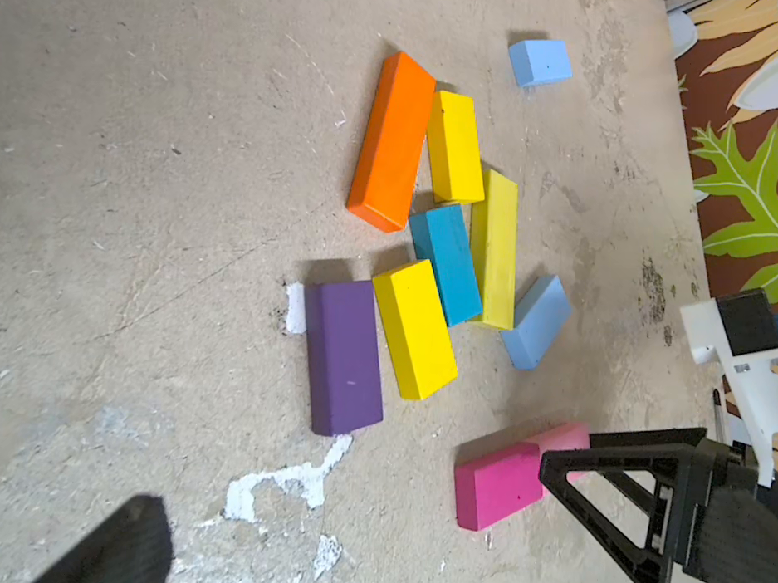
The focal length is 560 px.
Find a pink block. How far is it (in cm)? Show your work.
Location: (498, 481)
Edges: (488, 456), (509, 515)
Size in the image = √((509 - 488)² + (515 - 456)²) = 63 px
Physical size ≈ 3.3 cm
Distance from the camera = focal length · physical size / size in the image = 560 · 3.3 / 63 = 29.3 cm
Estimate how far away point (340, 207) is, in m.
0.274
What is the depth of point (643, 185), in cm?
55.2
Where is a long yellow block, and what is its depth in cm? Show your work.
Location: (454, 134)
Edges: (448, 92), (459, 203)
Size in the image = √((459 - 448)² + (203 - 92)²) = 112 px
Physical size ≈ 6.1 cm
Distance from the camera = focal length · physical size / size in the image = 560 · 6.1 / 112 = 30.5 cm
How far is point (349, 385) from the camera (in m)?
0.243
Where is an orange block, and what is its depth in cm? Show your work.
Location: (404, 97)
Edges: (373, 225), (414, 61)
Size in the image = √((414 - 373)² + (225 - 61)²) = 169 px
Physical size ≈ 9.1 cm
Distance from the camera = focal length · physical size / size in the image = 560 · 9.1 / 169 = 30.2 cm
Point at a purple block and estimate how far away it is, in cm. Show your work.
Location: (344, 346)
Edges: (308, 361), (378, 356)
Size in the image = √((378 - 308)² + (361 - 356)²) = 70 px
Physical size ≈ 3.1 cm
Distance from the camera = focal length · physical size / size in the image = 560 · 3.1 / 70 = 24.8 cm
